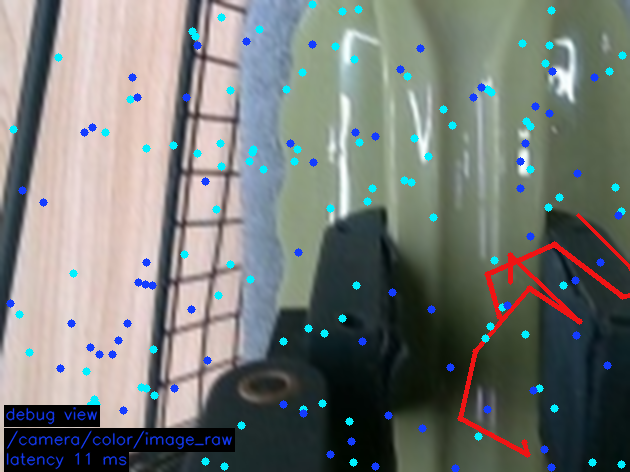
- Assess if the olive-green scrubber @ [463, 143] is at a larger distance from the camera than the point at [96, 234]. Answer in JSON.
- {"answer": false}
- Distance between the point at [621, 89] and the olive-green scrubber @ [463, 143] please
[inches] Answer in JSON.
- {"answer_in": 1.2}
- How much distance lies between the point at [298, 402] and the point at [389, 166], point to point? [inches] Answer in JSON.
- {"answer_in": 1.4}
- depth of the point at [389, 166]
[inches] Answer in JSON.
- {"answer_in": 3.7}
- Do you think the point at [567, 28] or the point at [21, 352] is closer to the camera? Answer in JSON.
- {"answer": "point at [567, 28]"}
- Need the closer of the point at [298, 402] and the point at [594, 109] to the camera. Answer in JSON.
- {"answer": "point at [298, 402]"}
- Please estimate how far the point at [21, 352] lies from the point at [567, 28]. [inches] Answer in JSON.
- {"answer_in": 12.3}
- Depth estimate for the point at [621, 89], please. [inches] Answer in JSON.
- {"answer_in": 4.0}
